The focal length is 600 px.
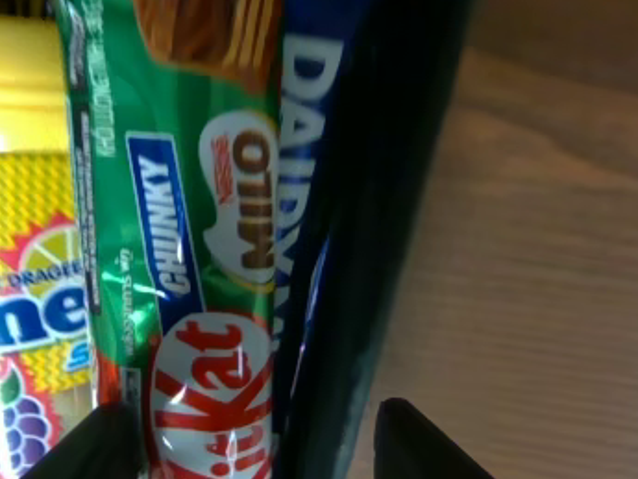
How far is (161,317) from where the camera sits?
8.8 cm

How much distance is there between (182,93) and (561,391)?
0.545 ft

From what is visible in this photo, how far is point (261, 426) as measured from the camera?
0.098 m

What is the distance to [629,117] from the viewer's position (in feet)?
0.555

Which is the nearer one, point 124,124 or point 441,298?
point 124,124

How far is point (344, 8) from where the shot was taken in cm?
9.2

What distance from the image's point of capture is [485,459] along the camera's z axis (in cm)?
20.8

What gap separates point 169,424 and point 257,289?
0.026 metres

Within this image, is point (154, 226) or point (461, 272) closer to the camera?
point (154, 226)

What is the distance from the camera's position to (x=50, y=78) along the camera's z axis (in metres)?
0.093

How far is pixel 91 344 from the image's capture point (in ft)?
0.311

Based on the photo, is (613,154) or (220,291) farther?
(613,154)

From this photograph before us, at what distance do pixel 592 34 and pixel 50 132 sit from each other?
13.7 centimetres

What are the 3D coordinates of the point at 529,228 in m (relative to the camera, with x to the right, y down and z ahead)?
(0.059, -0.003, 0.179)

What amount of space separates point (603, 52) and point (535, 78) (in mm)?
18

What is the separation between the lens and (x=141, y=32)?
7.6 cm

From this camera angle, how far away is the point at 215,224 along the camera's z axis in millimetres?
85

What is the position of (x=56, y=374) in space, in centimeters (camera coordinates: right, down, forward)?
(-4.8, 2.4, 10.4)

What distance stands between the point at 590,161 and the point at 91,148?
0.140m

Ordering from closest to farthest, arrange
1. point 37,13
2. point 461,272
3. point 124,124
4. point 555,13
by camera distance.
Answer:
point 124,124 < point 37,13 < point 555,13 < point 461,272

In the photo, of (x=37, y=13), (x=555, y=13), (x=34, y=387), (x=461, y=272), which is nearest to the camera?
(x=34, y=387)

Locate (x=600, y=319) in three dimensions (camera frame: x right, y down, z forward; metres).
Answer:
(0.083, 0.024, 0.190)
